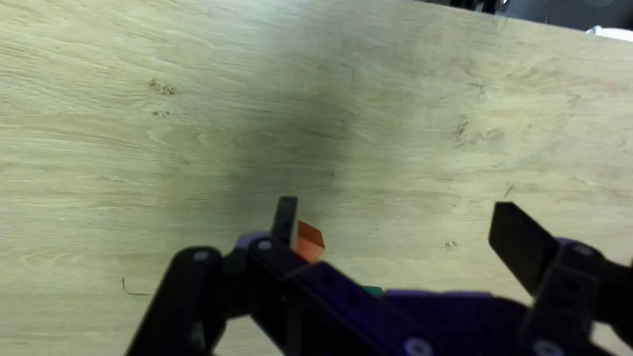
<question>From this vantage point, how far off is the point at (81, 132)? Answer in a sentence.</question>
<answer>Looking through the camera, the point at (81, 132) is about 14.7 in away.</answer>
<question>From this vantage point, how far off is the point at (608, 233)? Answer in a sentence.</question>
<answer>Looking through the camera, the point at (608, 233) is about 21.6 in away.</answer>
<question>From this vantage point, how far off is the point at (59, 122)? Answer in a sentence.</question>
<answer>Looking through the camera, the point at (59, 122) is about 14.5 in away.</answer>
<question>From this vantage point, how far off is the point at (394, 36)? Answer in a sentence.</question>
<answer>Looking through the camera, the point at (394, 36) is about 15.2 in away.</answer>
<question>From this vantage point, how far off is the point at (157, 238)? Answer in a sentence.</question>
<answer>Looking through the camera, the point at (157, 238) is about 17.1 in away.</answer>
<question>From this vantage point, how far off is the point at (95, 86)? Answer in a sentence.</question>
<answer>Looking through the camera, the point at (95, 86) is about 14.1 in away.</answer>
